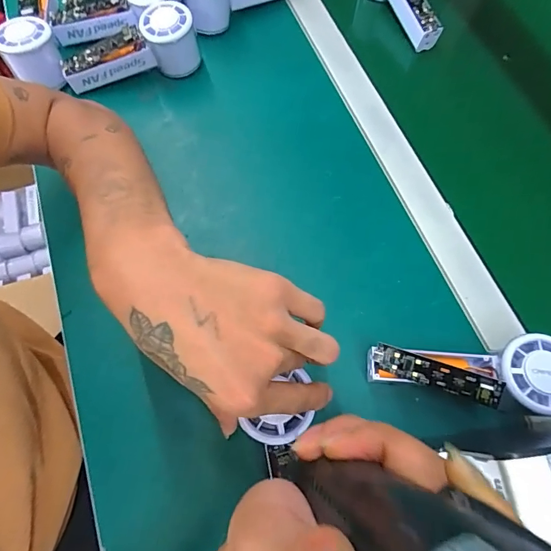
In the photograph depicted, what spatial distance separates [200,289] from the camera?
22.2cm

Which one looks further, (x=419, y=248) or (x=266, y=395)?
(x=419, y=248)

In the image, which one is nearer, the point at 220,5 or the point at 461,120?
the point at 220,5

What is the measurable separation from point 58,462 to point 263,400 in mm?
278

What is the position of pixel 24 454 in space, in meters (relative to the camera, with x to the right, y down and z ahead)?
(-0.216, 0.153, 0.359)

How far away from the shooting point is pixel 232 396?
0.731 feet

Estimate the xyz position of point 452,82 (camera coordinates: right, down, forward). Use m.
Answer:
(0.267, -0.291, 0.592)

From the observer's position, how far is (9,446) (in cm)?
34.3

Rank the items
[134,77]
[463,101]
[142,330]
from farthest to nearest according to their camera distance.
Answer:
[463,101], [134,77], [142,330]

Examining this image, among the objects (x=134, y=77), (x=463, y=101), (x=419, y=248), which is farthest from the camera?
(x=463, y=101)

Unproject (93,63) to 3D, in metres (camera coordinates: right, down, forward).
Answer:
(-0.197, -0.231, 0.422)

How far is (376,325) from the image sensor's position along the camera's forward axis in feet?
1.292

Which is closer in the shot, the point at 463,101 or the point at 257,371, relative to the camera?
the point at 257,371

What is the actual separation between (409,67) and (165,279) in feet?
1.840

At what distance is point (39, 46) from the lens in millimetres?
412

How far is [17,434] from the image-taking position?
35.2 centimetres

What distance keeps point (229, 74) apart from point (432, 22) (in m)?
0.254

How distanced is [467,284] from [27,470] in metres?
0.428

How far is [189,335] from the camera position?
0.718ft

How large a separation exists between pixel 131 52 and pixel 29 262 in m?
0.673

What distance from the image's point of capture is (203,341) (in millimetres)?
220

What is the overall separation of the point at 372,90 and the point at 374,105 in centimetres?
2.1

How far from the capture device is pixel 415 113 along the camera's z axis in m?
0.629
